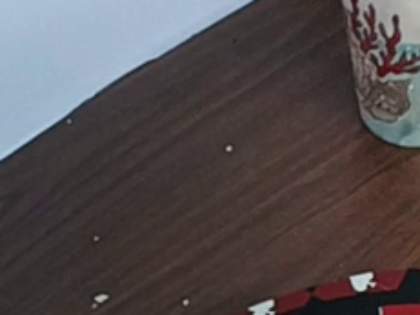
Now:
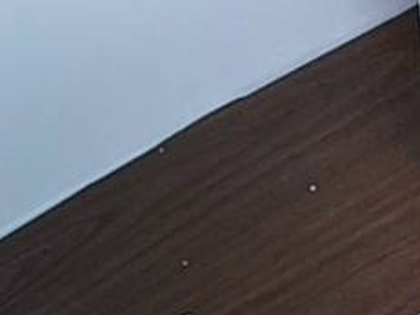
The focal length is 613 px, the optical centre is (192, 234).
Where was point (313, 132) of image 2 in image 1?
[228, 90]
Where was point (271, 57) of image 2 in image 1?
[182, 15]
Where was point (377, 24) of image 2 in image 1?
out of view
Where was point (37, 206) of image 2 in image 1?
out of view
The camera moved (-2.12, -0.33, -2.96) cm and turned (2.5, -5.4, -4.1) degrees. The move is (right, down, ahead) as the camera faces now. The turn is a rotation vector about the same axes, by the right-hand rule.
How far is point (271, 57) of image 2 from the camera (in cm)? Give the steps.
Same point in image 1: (182, 15)
Lens distortion: too large to triangulate
Depth ≈ 55.0 cm
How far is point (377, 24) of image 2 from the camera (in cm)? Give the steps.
Same point in image 1: out of view, so can't triangulate
Depth ≈ 58.2 cm
